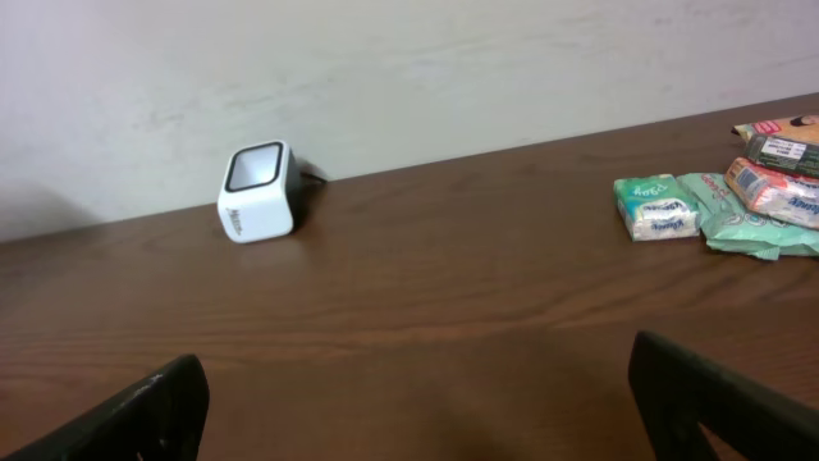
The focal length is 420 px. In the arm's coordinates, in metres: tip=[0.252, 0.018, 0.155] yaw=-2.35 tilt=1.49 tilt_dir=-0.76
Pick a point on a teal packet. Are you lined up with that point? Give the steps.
Teal packet: pixel (740, 231)
Going straight down, the gripper lands: below the image
Gap right in the image ~ 0.238 m
Gap up in the image ~ 0.214 m
Image right, in the arm's axes = (cos(yaw), sin(yaw)) = (cos(-2.35), sin(-2.35)) = (-0.703, -0.711)
Image up, in the arm's axes = (-sin(yaw), cos(yaw)) = (0.711, -0.703)
Move = gap right * image right + gap up * image up = 0.238 * (-0.703, -0.711) + 0.214 * (0.711, -0.703) = (-0.015, -0.320) m
New position = tip + move = (0.252, 0.018) + (-0.015, -0.320) = (0.237, -0.302) m
Distance to move = sqrt((-0.015)**2 + (-0.320)**2) = 0.320 m
Lined up (within 0.02 m)? 0.320 >= 0.02, so no
